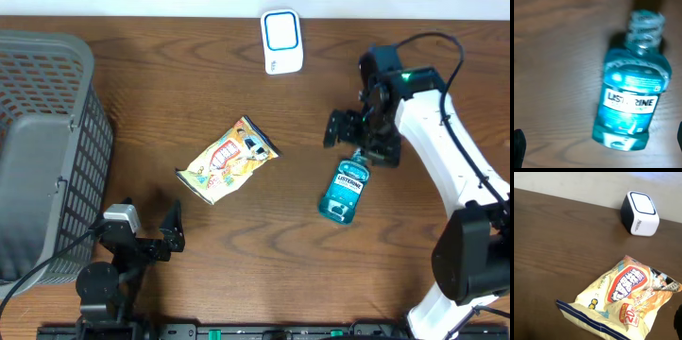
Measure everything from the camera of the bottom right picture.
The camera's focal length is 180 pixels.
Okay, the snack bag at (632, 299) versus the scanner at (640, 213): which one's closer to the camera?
The snack bag
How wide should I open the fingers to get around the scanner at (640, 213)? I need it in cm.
11cm
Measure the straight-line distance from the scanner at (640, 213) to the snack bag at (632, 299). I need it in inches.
11in
